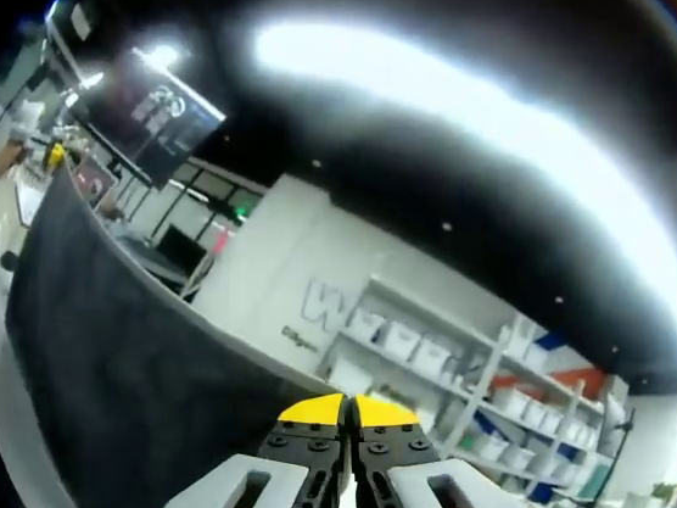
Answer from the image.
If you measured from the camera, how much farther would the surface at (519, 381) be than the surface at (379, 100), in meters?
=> Around 0.53 m.
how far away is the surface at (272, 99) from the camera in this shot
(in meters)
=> Around 2.37 m.
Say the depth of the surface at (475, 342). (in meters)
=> Around 2.30 m.
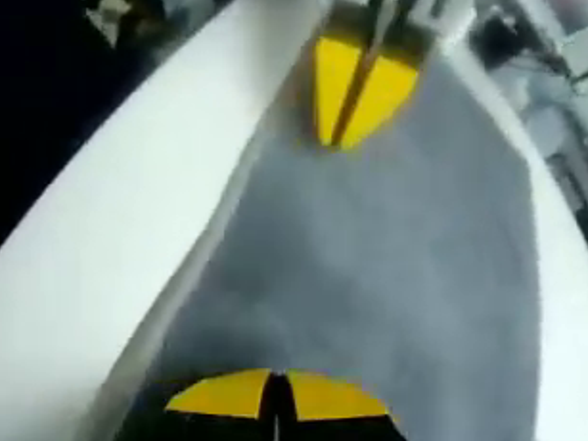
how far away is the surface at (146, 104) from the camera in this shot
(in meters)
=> Around 0.14 m.
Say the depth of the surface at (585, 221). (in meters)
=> Around 2.17 m.
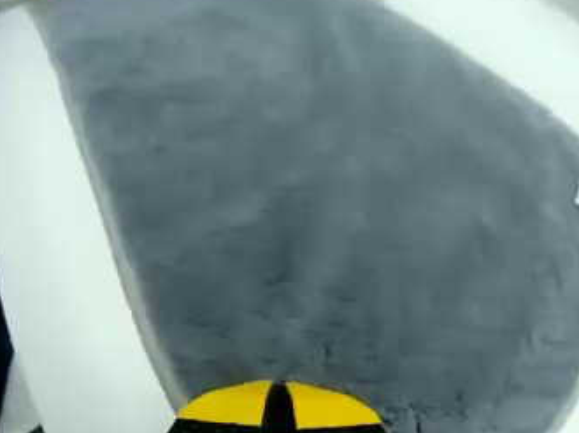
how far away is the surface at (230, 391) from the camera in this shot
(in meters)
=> Around 0.10 m.
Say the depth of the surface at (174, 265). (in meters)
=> Around 0.14 m.
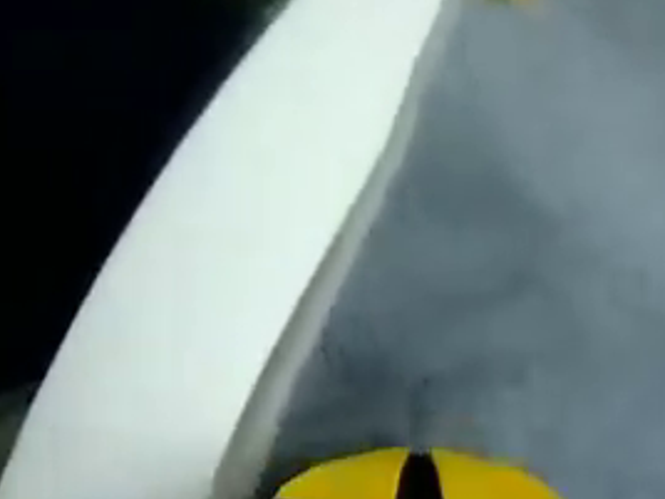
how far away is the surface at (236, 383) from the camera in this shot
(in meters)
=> Around 0.12 m.
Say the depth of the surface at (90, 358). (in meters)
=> Around 0.11 m.
